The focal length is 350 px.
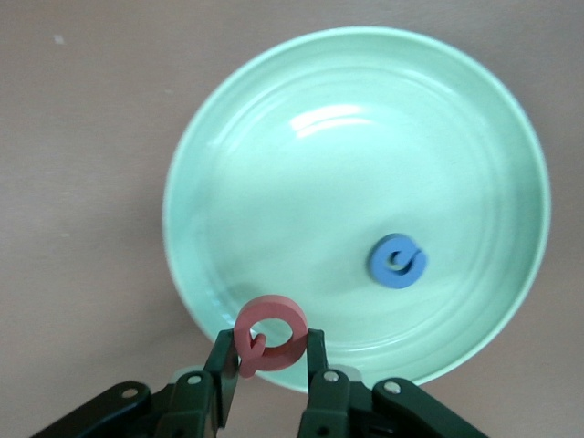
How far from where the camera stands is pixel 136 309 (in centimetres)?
22.6

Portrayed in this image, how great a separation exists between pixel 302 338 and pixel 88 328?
16.1 cm

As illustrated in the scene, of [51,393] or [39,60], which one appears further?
[51,393]

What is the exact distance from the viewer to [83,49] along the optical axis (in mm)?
189

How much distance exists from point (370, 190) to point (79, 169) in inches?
6.66

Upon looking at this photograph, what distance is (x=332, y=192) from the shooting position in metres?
0.200

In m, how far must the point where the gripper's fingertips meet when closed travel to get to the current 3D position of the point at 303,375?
0.057

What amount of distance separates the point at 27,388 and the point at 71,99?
0.655 feet

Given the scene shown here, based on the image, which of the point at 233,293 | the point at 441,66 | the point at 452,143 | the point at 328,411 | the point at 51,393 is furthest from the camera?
the point at 51,393

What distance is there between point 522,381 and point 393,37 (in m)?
0.229

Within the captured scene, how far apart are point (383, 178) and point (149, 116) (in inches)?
5.34

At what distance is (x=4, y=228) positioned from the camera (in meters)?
0.215

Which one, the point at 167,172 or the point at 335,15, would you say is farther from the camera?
the point at 167,172

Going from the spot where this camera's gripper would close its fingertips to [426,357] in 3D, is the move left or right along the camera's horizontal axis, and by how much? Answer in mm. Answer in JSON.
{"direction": "right", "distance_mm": 89}

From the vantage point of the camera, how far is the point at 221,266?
207mm

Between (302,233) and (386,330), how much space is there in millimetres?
81

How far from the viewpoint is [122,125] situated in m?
0.198

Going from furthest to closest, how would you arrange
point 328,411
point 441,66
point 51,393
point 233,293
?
point 51,393, point 233,293, point 441,66, point 328,411

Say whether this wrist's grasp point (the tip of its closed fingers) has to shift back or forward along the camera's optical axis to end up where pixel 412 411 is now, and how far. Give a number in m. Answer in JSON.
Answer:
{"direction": "back", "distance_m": 0.067}

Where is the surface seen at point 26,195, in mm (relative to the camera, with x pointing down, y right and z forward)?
(-15, -160, 210)

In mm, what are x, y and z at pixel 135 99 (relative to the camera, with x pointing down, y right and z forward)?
(-67, -88, 195)

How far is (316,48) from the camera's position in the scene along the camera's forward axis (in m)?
0.166

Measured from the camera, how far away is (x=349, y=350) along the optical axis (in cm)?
22.0

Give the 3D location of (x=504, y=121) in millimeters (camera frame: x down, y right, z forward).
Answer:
(-49, 103, 172)

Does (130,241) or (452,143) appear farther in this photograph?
(130,241)

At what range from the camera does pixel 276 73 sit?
0.174 m

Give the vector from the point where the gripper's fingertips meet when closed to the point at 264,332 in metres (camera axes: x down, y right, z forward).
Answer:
(0.004, -0.006, 0.037)
